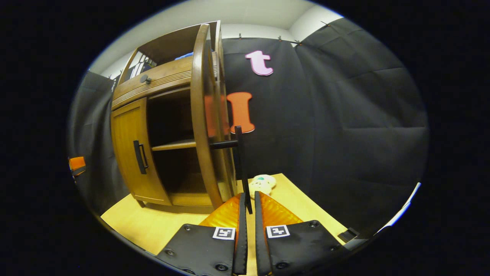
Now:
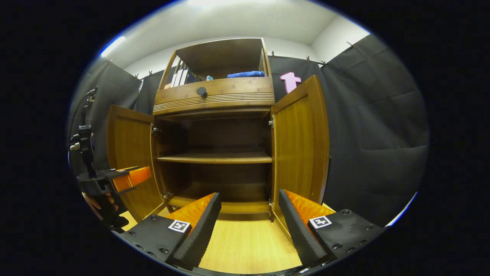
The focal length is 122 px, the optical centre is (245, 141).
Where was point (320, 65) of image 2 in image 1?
[293, 44]
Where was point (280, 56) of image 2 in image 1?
[247, 37]
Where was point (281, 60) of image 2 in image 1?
[248, 41]
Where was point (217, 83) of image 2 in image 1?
[161, 68]
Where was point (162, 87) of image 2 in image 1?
[121, 82]
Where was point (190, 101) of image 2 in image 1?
[138, 90]
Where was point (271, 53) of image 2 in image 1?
[239, 36]
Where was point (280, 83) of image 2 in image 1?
[245, 61]
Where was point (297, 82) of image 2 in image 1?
[265, 60]
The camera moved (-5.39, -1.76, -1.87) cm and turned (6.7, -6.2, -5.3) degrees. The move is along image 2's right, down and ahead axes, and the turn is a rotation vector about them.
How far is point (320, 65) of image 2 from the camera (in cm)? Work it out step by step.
Match in image 1: (293, 44)
Lens distortion: too large to triangulate
Estimated depth ~ 38.0 cm
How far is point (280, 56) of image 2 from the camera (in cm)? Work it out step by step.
Match in image 1: (247, 37)
Lens distortion: too large to triangulate
Estimated depth ~ 35.1 cm
